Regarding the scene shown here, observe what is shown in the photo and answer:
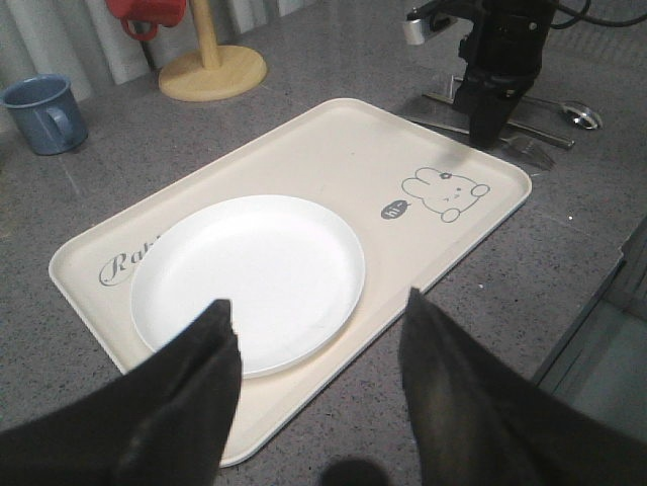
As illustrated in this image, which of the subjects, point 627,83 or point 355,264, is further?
point 627,83

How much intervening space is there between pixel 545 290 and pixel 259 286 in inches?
8.68

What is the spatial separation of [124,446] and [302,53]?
28.43 inches

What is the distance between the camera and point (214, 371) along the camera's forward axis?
9.4 cm

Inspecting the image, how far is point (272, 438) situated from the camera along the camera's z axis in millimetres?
313

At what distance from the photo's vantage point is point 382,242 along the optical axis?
0.425 m

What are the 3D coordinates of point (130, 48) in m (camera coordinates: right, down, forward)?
(-0.269, -0.240, 0.697)

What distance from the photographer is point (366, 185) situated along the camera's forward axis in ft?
1.592

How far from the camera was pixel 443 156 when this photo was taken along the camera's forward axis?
0.509 metres

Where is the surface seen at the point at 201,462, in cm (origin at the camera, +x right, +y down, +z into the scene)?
(-2.2, 4.4, 9.0)

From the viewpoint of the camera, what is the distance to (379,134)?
0.551 meters

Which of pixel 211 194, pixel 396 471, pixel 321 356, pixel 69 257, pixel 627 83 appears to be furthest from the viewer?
pixel 627 83

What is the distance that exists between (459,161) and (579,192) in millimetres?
112

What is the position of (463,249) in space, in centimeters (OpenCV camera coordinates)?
(11.4, 2.4, 40.8)

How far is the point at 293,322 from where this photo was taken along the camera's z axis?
1.211 ft

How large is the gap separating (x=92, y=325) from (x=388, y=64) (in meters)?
0.495

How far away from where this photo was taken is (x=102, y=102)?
666mm

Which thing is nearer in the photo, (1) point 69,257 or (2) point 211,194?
(1) point 69,257

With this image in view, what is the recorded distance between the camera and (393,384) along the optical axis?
1.088 feet

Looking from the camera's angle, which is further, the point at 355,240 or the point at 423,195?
the point at 423,195

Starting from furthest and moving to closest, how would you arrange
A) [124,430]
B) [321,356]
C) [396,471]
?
[321,356] > [396,471] > [124,430]

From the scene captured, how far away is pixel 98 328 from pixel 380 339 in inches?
8.35

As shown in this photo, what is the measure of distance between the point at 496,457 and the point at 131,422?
2.00 inches
